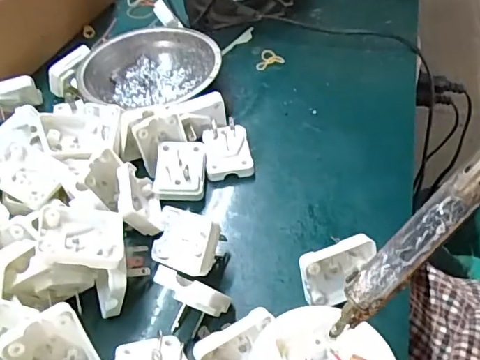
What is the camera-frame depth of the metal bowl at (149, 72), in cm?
43.7
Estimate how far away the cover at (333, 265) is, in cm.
29.1
